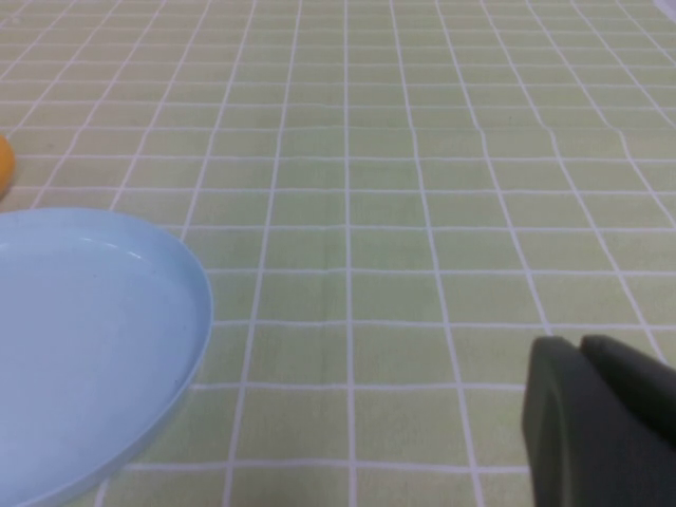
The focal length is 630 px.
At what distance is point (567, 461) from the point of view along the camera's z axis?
0.077 metres

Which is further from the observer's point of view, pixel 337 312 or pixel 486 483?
pixel 337 312

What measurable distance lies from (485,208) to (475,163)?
5.1cm

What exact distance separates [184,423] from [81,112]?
289mm

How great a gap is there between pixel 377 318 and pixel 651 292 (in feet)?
0.476

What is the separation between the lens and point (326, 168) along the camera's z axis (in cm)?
41.0

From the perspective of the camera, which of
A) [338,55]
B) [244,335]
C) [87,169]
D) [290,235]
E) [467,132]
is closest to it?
[244,335]

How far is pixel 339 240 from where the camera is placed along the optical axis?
354 mm

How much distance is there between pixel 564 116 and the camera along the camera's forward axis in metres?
0.474

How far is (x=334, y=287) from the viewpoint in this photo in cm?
32.4

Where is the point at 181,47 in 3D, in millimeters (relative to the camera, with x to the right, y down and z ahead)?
(-127, -183, 549)

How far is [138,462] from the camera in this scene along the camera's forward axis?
24.6cm

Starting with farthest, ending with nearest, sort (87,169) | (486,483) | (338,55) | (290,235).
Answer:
1. (338,55)
2. (87,169)
3. (290,235)
4. (486,483)

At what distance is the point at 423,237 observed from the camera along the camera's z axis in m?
0.359

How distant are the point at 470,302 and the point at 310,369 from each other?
9.2 centimetres

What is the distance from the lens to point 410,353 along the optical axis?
0.963ft

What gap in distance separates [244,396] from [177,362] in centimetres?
3.5

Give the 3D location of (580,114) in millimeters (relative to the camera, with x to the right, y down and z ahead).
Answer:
(188, -109, 478)

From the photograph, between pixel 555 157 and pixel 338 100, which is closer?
pixel 555 157

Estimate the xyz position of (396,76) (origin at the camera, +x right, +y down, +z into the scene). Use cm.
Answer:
(5.5, -15.0, 51.7)

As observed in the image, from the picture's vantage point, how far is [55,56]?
532 mm

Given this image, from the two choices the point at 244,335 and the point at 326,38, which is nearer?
the point at 244,335

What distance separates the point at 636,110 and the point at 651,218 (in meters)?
0.144
